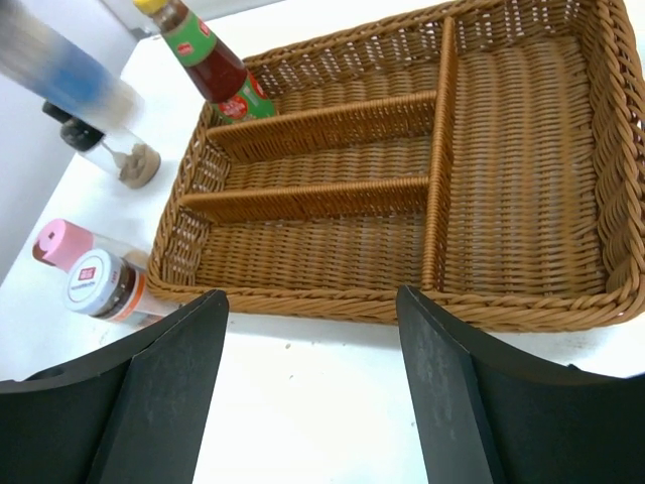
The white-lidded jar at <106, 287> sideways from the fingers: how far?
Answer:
left by 18.8 cm
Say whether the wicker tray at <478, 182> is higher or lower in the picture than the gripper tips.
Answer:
higher
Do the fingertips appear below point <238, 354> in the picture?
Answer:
no
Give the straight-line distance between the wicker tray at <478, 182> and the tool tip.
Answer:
23.6 cm
